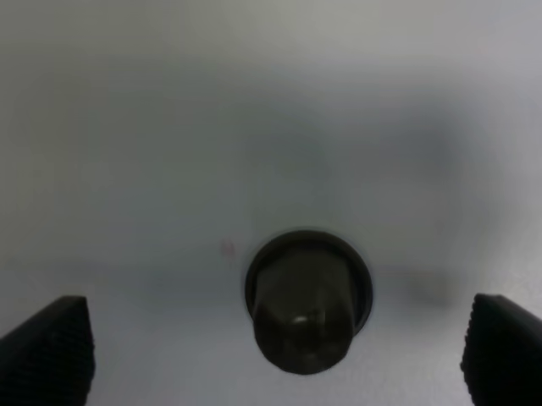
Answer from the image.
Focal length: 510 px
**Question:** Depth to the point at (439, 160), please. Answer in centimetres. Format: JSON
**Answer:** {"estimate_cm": 12.9}

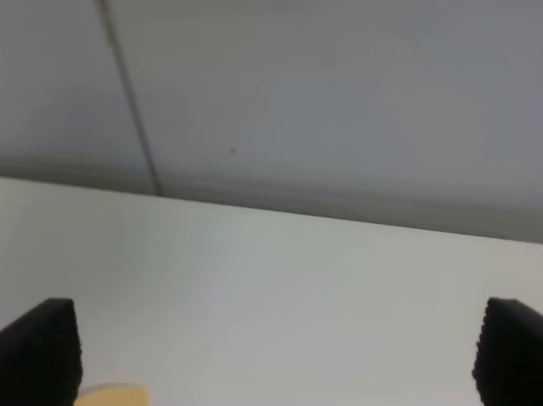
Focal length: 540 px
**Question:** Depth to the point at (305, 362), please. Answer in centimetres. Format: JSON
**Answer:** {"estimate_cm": 43.0}

